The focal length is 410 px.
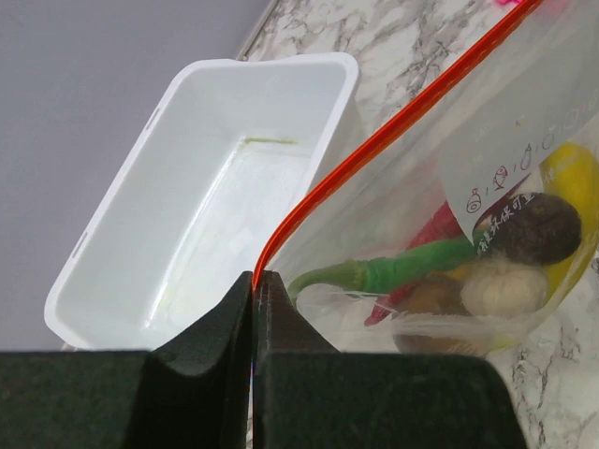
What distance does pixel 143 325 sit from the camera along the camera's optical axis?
23.50 inches

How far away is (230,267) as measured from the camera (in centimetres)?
58.1

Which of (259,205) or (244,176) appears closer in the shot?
(259,205)

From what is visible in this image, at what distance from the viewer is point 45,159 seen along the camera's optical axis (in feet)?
1.947

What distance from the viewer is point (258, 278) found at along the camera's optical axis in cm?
13.1

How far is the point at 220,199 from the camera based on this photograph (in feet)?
2.145

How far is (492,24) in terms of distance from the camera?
1.851 ft

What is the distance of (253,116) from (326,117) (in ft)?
0.453

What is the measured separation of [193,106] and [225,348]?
0.594m

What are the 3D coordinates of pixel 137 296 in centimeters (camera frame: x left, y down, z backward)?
(24.5, 10.9, -59.5)

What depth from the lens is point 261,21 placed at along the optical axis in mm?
841

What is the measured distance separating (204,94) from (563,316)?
0.533 meters

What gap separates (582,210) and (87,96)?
0.654 metres

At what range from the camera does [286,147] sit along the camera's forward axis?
638mm

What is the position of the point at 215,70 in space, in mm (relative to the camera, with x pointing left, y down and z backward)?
(120, -219, -571)

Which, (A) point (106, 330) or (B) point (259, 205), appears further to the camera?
(B) point (259, 205)

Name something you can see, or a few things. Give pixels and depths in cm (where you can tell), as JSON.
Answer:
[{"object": "red chili", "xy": [435, 227]}, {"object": "dark brown ball", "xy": [544, 227], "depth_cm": 24.9}, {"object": "white paper label", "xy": [523, 132], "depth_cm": 20.3}, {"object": "beige mushroom", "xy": [501, 286]}, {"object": "long green pod", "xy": [401, 271]}, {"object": "yellow banana", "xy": [579, 178], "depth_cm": 24.4}]

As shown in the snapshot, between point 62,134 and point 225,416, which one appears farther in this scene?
point 62,134
